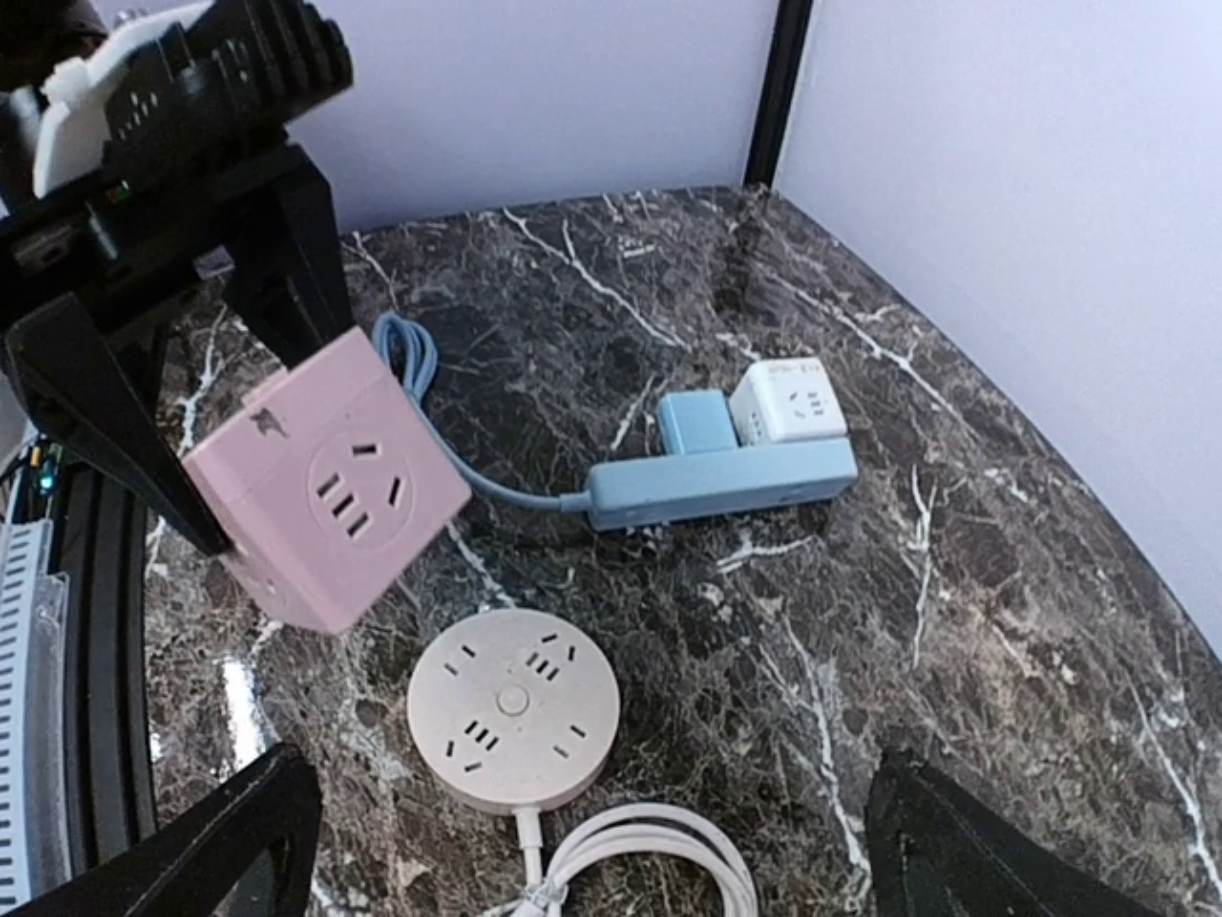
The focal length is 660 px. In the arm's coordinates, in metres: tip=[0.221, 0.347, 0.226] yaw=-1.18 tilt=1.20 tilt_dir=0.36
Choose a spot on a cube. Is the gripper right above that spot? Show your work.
Cube: at (325, 478)
Where the gripper would land: (552, 895)
Offset right in the picture ≈ -0.065 m
Offset up in the picture ≈ 0.073 m
Picture right, in the arm's axes = (cos(yaw), sin(yaw)) = (cos(-1.18), sin(-1.18)) = (0.381, -0.925)
Picture up, in the arm's axes = (-sin(yaw), cos(yaw)) = (0.925, 0.381)
Move = offset right * picture right + offset up * picture up = -0.065 * (0.381, -0.925) + 0.073 * (0.925, 0.381) = (0.043, 0.088) m
New position = tip + move = (0.221, 0.347) + (0.043, 0.088) = (0.264, 0.435) m
Length of the move = sqrt(0.043^2 + 0.088^2) = 0.098 m
Lined up (within 0.02 m)? 0.098 >= 0.02, so no
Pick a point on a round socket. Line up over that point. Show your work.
Round socket: at (512, 711)
Where the gripper would land: (552, 895)
Offset right in the picture ≈ -0.021 m
Offset up in the picture ≈ 0.085 m
Picture right, in the arm's axes = (cos(yaw), sin(yaw)) = (cos(-1.18), sin(-1.18)) = (0.381, -0.925)
Picture up, in the arm's axes = (-sin(yaw), cos(yaw)) = (0.925, 0.381)
Move = offset right * picture right + offset up * picture up = -0.021 * (0.381, -0.925) + 0.085 * (0.925, 0.381) = (0.071, 0.052) m
New position = tip + move = (0.221, 0.347) + (0.071, 0.052) = (0.292, 0.399) m
Length of the move = sqrt(0.071^2 + 0.052^2) = 0.088 m
Lined up already (within 0.02 m)? 0.088 >= 0.02, so no
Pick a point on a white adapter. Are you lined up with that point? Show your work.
White adapter: at (793, 398)
Where the gripper would land: (552, 895)
Offset right in the picture ≈ 0.139 m
Offset up in the picture ≈ 0.277 m
Picture right, in the arm's axes = (cos(yaw), sin(yaw)) = (cos(-1.18), sin(-1.18)) = (0.381, -0.925)
Picture up, in the arm's axes = (-sin(yaw), cos(yaw)) = (0.925, 0.381)
Move = offset right * picture right + offset up * picture up = 0.139 * (0.381, -0.925) + 0.277 * (0.925, 0.381) = (0.309, -0.023) m
New position = tip + move = (0.221, 0.347) + (0.309, -0.023) = (0.530, 0.324) m
Length of the move = sqrt(0.309^2 + (-0.023)^2) = 0.310 m
Lined up (within 0.02 m)? 0.310 >= 0.02, so no
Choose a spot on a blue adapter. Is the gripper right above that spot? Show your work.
Blue adapter: at (692, 421)
Where the gripper would land: (552, 895)
Offset right in the picture ≈ 0.073 m
Offset up in the picture ≈ 0.258 m
Picture right, in the arm's axes = (cos(yaw), sin(yaw)) = (cos(-1.18), sin(-1.18)) = (0.381, -0.925)
Picture up, in the arm's axes = (-sin(yaw), cos(yaw)) = (0.925, 0.381)
Move = offset right * picture right + offset up * picture up = 0.073 * (0.381, -0.925) + 0.258 * (0.925, 0.381) = (0.266, 0.031) m
New position = tip + move = (0.221, 0.347) + (0.266, 0.031) = (0.487, 0.378) m
Length of the move = sqrt(0.266^2 + 0.031^2) = 0.268 m
Lined up (within 0.02 m)? 0.268 >= 0.02, so no
